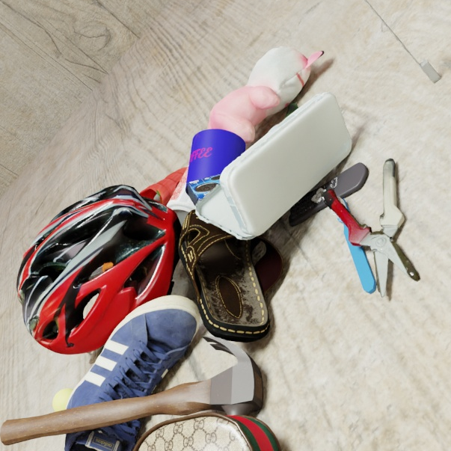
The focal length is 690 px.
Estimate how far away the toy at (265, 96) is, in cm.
111.0
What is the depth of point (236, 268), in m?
0.795
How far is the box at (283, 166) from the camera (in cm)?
85.4
